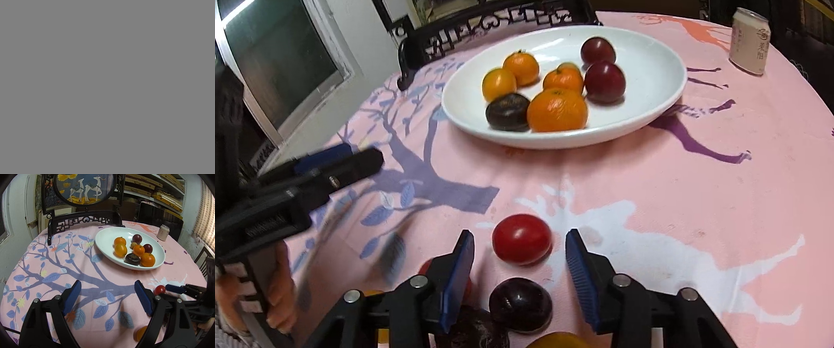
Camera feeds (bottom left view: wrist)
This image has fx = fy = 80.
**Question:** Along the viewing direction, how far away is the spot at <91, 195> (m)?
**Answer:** About 0.291 m.

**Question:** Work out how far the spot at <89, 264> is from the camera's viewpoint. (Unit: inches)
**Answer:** About 8.6 in.

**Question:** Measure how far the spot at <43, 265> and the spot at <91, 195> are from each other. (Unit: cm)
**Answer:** About 35.0 cm.

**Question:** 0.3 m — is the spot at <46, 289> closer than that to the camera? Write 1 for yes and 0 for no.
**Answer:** 1

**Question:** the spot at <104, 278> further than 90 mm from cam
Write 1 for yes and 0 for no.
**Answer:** 1

